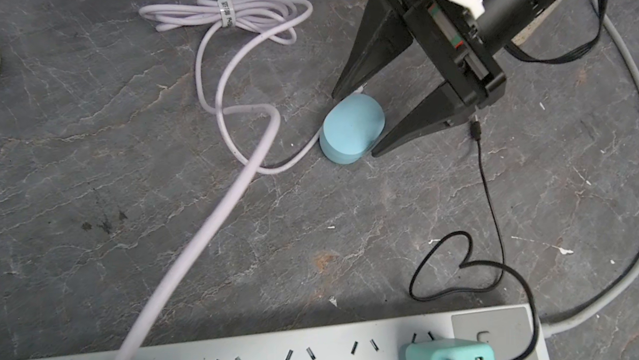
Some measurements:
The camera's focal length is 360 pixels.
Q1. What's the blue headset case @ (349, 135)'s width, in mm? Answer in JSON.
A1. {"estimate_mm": 43}

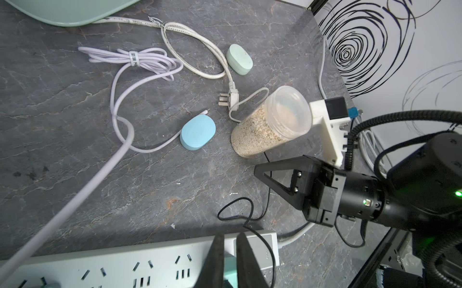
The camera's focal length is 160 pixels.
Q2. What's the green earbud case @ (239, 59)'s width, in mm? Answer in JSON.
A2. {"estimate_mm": 59}

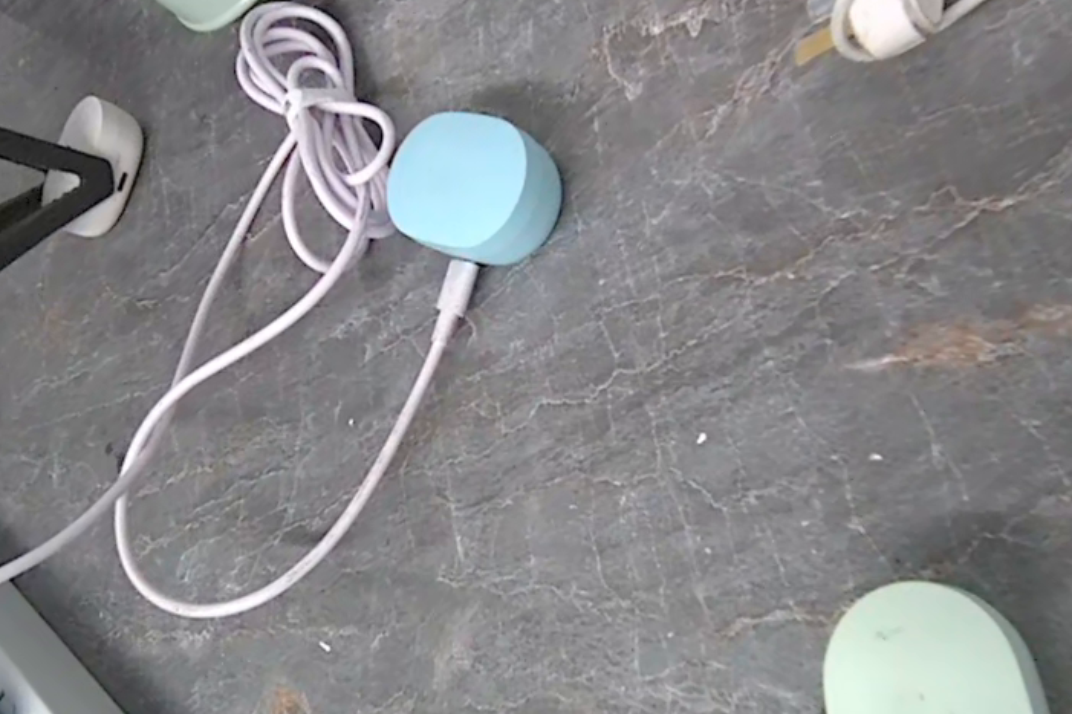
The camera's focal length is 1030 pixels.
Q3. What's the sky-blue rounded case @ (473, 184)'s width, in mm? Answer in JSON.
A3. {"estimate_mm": 59}

